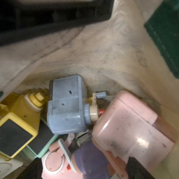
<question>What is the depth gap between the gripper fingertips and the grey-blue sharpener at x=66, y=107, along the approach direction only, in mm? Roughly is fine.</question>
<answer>Measured along the approach axis, the fingertips are short of the grey-blue sharpener at x=66, y=107 by 75 millimetres.</answer>
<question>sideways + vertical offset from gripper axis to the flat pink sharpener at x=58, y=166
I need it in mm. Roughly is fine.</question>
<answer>Relative to where the gripper currently aims, the flat pink sharpener at x=58, y=166 lies 47 millimetres to the left and 90 millimetres down.</answer>
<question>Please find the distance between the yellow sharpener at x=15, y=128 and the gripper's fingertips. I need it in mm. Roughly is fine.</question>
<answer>The yellow sharpener at x=15, y=128 lies roughly 106 millimetres from the fingertips.</answer>
